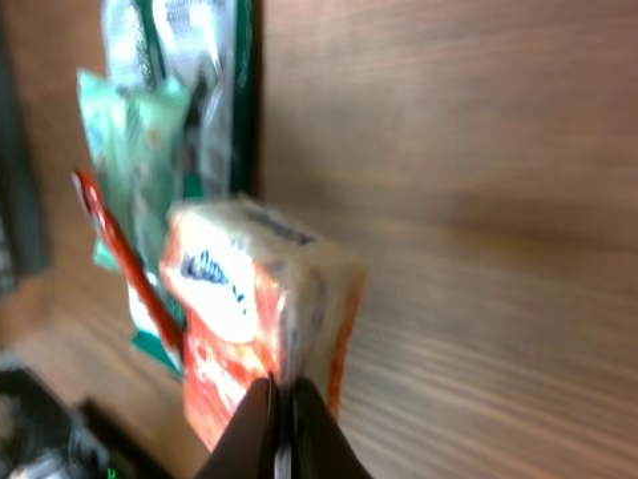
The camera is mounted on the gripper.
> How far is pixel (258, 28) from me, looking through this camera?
Pixel (258, 28) lies at roughly 200 mm from the camera.
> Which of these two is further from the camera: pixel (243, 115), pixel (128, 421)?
From the camera's viewpoint, the farther of pixel (243, 115) and pixel (128, 421) is pixel (128, 421).
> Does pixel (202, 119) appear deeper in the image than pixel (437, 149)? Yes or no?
yes
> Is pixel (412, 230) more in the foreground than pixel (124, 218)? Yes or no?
yes
